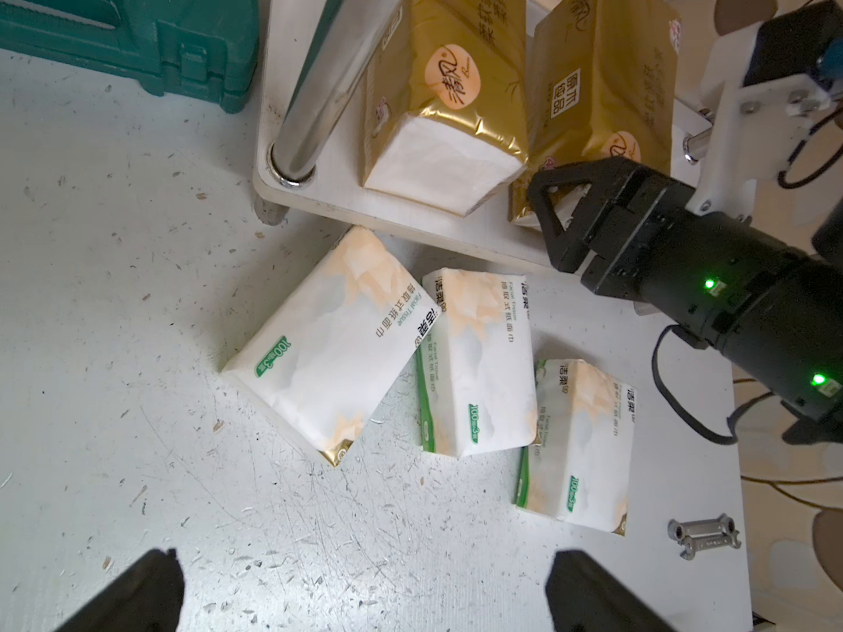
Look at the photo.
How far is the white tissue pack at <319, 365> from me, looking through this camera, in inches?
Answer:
Roughly 9.4 inches.
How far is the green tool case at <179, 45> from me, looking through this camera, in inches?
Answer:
Roughly 9.1 inches.
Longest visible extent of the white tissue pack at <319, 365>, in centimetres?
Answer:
Roughly 13.0 centimetres.
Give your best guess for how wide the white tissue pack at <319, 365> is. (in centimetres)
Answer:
Roughly 8.5 centimetres.
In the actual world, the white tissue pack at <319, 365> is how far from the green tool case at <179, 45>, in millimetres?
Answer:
Roughly 197 millimetres.
